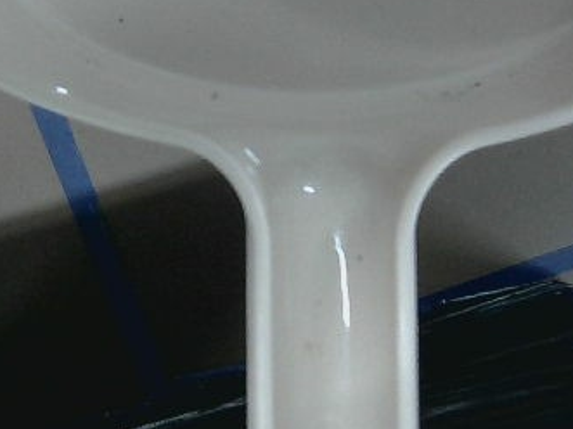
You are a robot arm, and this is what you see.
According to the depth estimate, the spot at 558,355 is 24.8 centimeters from the camera.
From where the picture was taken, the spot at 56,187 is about 27.3 centimeters away.
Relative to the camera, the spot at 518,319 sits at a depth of 27.7 centimeters.
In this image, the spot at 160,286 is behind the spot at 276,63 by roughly 8.4 centimeters.
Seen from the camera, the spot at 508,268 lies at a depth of 30.1 centimeters.
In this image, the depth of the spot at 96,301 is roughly 28.7 centimeters.
